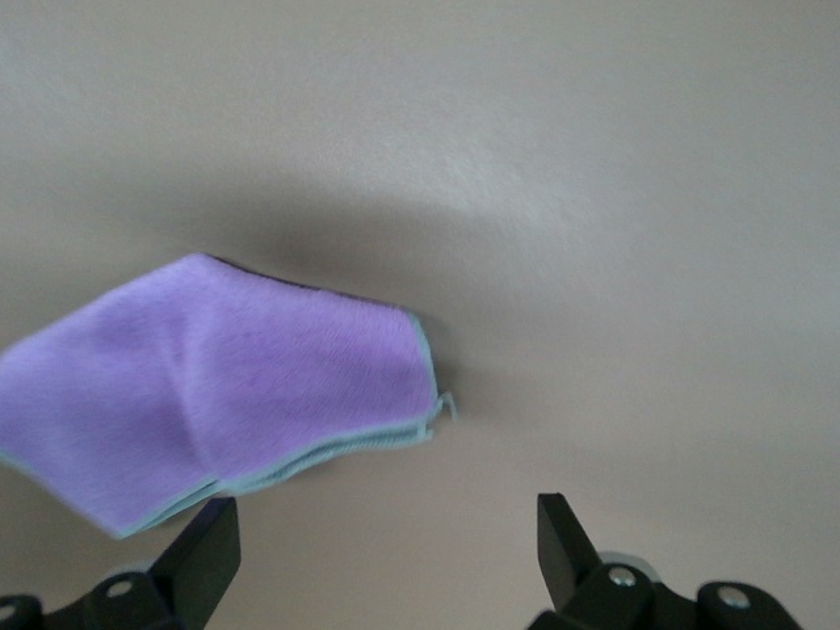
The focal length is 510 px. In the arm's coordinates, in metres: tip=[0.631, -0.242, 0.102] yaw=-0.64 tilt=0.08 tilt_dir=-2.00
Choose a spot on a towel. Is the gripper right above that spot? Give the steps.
Towel: at (211, 377)
Going straight down, the gripper lands at: (396, 394)
Error right in the picture ≈ -0.093 m
Error up in the picture ≈ 0.012 m
Picture right, in the arm's axes = (cos(yaw), sin(yaw)) = (cos(-0.64), sin(-0.64)) = (0.802, -0.597)
Picture up, in the arm's axes = (-sin(yaw), cos(yaw)) = (0.597, 0.802)
Move = error right × picture right + error up × picture up = -0.093 × (0.802, -0.597) + 0.012 × (0.597, 0.802) = (-0.067, 0.065) m
Target = tip + move = (0.631, -0.242) + (-0.067, 0.065) = (0.564, -0.177) m
Length of the move = √((-0.067)² + 0.065²) = 0.093 m
Lined up (within 0.02 m)? 0.093 ≥ 0.02, so no
